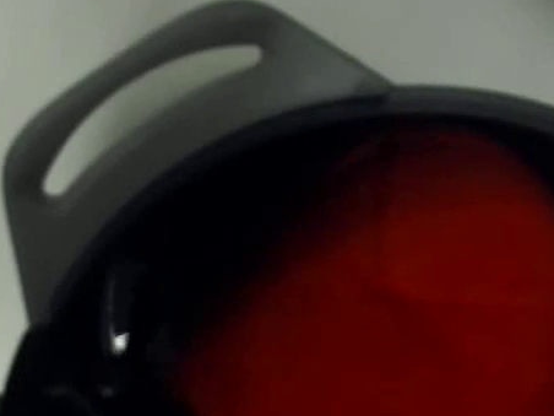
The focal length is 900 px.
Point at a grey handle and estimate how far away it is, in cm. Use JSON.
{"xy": [304, 61], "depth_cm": 19.3}
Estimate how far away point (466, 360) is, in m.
0.141
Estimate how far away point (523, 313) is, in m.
0.141
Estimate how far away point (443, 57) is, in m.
0.197
